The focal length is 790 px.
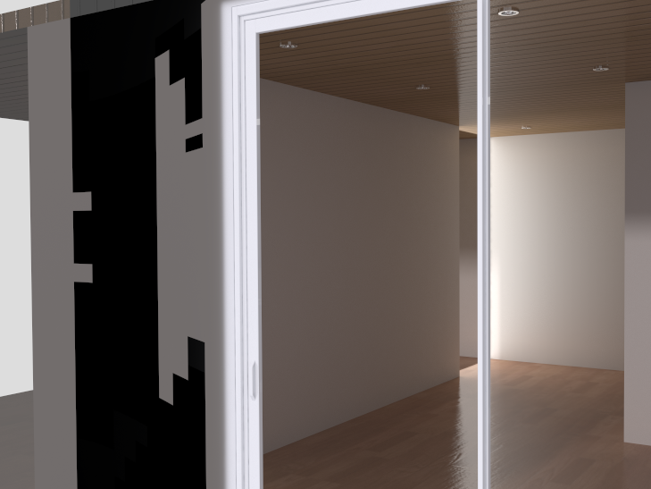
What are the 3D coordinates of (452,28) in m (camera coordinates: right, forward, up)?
(0.68, 4.21, 1.16)

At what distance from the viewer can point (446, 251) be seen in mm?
8216

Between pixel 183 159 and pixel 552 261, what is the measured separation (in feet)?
21.2

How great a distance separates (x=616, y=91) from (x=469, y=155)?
11.6ft

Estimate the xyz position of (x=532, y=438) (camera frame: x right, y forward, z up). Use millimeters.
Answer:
(1596, 6030, -1492)

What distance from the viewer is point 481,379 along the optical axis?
2.87 m

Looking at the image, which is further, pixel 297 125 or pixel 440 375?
pixel 440 375

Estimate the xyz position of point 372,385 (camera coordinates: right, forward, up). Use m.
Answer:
(0.42, 7.01, -1.25)

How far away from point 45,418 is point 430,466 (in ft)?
8.36

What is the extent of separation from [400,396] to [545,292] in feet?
8.91

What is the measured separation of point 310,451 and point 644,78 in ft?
11.9

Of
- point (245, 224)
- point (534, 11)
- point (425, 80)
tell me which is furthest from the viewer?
point (425, 80)

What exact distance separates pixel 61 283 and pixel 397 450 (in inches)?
111

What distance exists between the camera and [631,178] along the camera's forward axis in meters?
5.81

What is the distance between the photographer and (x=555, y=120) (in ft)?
26.1

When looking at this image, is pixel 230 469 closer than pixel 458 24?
Yes

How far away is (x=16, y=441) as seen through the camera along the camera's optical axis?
622cm

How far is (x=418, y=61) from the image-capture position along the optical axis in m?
5.07

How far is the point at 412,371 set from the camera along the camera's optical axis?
7623mm

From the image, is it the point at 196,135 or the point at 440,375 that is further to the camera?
the point at 440,375

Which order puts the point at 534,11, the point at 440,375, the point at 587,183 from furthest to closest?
the point at 587,183 > the point at 440,375 > the point at 534,11

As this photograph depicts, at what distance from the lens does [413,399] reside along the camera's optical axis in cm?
746

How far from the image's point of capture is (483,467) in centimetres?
288
